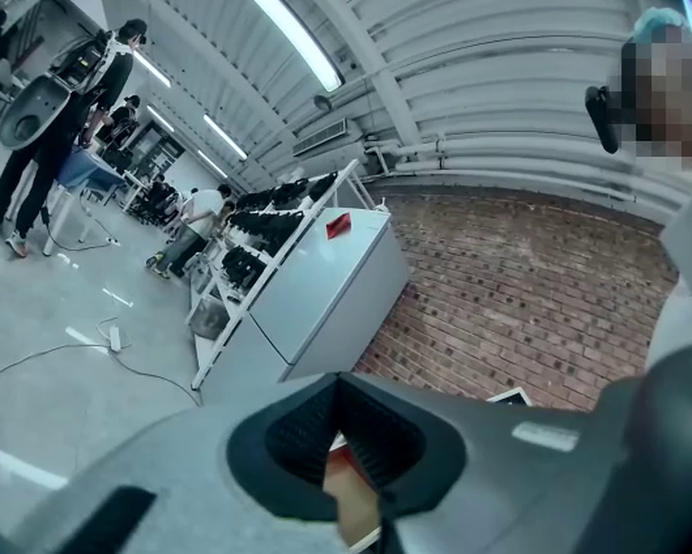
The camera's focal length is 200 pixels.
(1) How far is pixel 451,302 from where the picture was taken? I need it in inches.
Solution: about 45.6 inches
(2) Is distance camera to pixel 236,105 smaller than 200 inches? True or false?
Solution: true
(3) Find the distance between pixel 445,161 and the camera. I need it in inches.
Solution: about 57.5 inches
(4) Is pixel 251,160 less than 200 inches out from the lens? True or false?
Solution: true
